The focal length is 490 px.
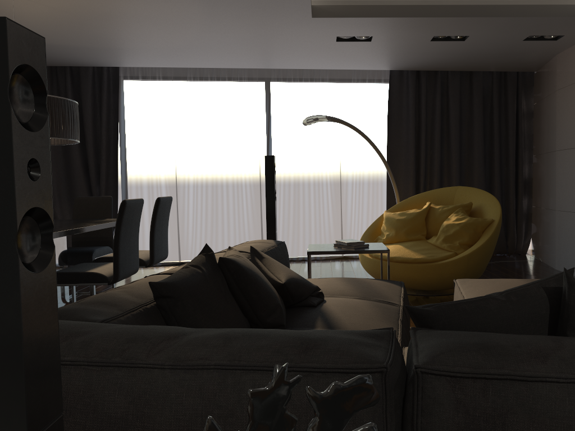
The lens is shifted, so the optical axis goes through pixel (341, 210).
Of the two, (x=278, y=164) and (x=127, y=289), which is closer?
(x=127, y=289)

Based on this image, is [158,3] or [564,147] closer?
[158,3]

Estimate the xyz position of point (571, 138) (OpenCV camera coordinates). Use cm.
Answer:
(251, -79, 541)

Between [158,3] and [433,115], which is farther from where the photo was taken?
[433,115]

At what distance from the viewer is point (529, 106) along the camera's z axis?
6.76 metres

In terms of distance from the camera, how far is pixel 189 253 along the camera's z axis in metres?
6.60

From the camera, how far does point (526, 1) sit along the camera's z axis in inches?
177

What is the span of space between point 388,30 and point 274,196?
2.10 meters

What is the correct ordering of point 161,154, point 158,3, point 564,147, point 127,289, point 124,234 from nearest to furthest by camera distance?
point 127,289
point 124,234
point 158,3
point 564,147
point 161,154

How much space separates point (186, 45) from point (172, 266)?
114 inches

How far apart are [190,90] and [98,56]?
1234 mm

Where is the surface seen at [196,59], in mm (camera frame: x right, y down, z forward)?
(-1661, -1731, 5665)

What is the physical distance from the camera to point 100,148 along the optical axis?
20.3 ft

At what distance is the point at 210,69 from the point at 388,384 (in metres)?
6.25

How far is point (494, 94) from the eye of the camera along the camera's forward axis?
6.63 m

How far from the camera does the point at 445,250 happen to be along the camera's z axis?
4.57 meters

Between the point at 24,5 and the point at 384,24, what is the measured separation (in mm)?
2967

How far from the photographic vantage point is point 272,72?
6.63 m

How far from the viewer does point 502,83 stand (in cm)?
673

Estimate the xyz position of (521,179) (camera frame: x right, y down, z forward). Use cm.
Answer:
(246, -42, 677)

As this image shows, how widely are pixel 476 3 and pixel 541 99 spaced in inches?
93.3

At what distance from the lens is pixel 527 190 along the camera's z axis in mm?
6879

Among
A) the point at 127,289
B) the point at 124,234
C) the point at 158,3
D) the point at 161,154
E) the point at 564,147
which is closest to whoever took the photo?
the point at 127,289
